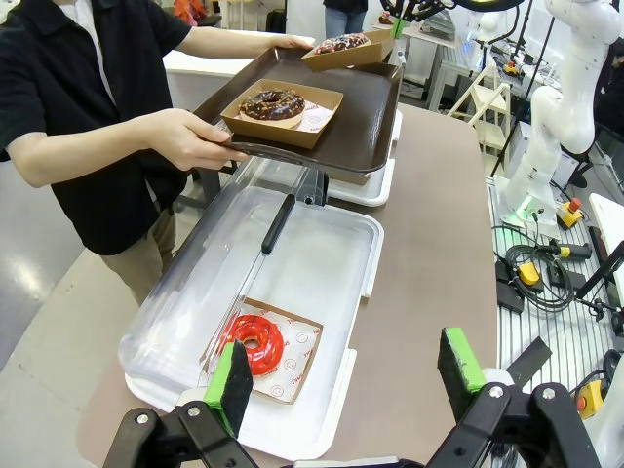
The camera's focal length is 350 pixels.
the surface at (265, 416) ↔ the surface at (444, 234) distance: 0.50 m
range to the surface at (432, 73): 2.66 m
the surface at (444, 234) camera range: 0.70 m
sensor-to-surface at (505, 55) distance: 2.21 m
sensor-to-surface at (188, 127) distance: 0.43 m
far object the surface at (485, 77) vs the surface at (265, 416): the surface at (485, 77)
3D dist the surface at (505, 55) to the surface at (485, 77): 0.71 m
